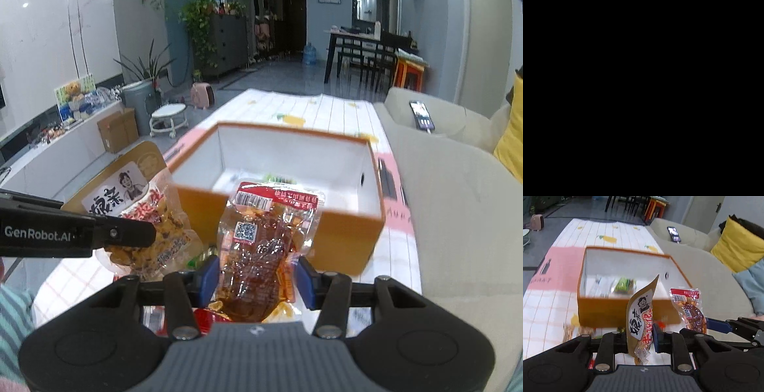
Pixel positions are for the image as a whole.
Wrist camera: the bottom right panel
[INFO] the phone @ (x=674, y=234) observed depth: 99.3 cm
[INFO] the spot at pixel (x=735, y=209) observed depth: 111.8 cm
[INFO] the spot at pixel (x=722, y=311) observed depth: 53.5 cm
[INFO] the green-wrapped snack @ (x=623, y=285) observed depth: 41.2 cm
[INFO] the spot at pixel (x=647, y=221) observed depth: 263.8 cm
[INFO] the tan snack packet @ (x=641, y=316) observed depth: 13.8 cm
